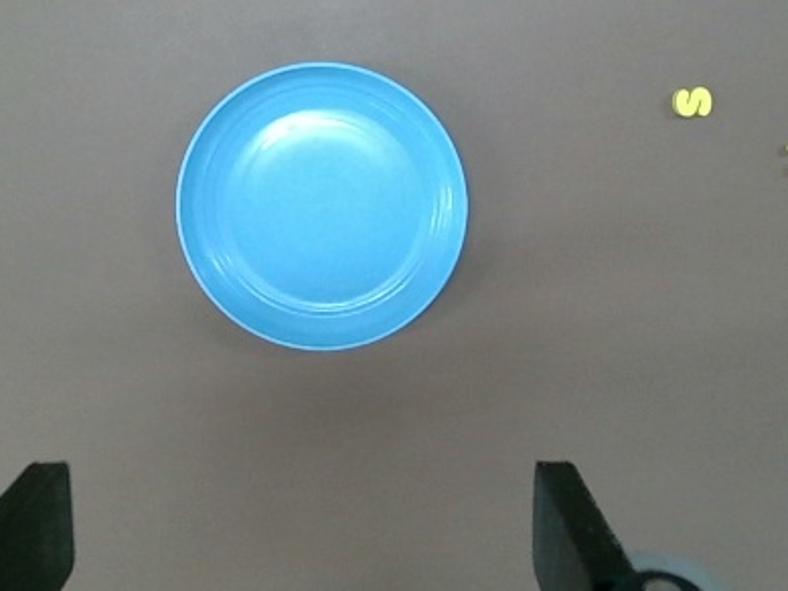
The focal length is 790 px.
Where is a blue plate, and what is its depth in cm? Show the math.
Position in the image: (323, 183)
Edge pixels: (177, 206), (466, 206)
Size in the image = 466 - 177 = 289 px
Actual size ~ 19.7 cm
Depth = focal length * actual size / size in the image = 790 * 19.7 / 289 = 53.9 cm
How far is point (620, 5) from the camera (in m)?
0.54
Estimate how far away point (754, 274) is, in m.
0.56
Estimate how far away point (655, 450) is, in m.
0.57
